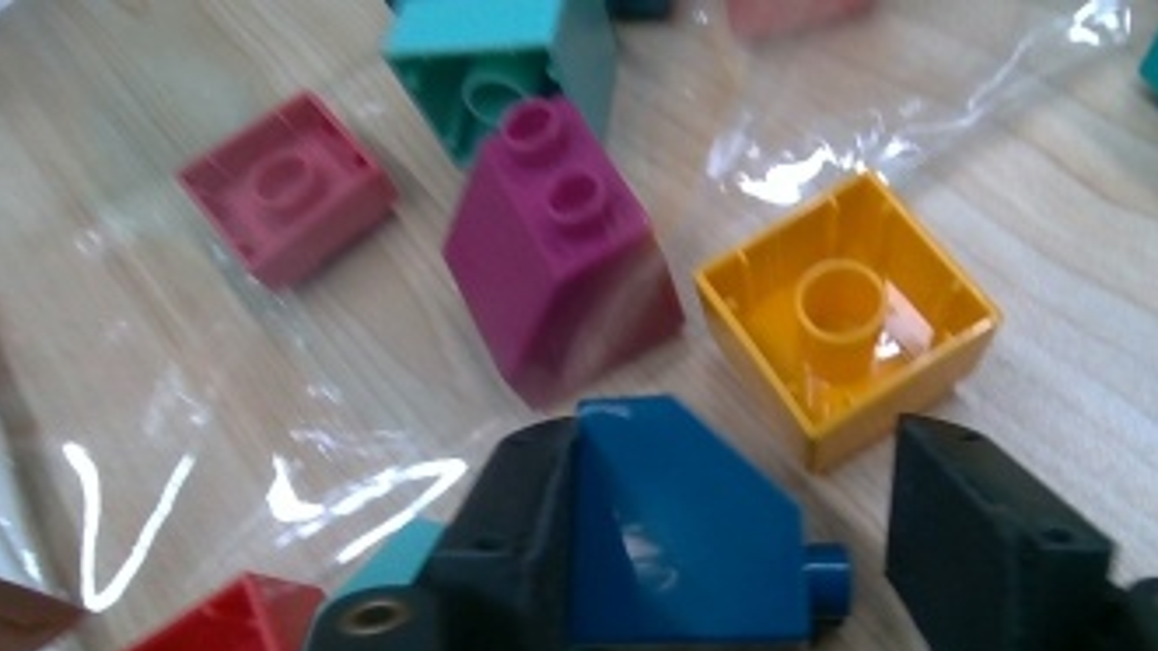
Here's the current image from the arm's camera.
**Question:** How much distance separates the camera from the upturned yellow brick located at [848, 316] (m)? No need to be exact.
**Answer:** 0.12

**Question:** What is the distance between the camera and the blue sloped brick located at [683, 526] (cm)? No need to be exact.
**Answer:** 9

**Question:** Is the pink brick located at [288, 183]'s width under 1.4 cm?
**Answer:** no

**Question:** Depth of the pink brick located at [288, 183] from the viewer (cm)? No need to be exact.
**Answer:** 15

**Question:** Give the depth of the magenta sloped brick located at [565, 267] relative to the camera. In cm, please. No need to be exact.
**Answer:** 11

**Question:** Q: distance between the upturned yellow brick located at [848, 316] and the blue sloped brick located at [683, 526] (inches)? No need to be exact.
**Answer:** 2

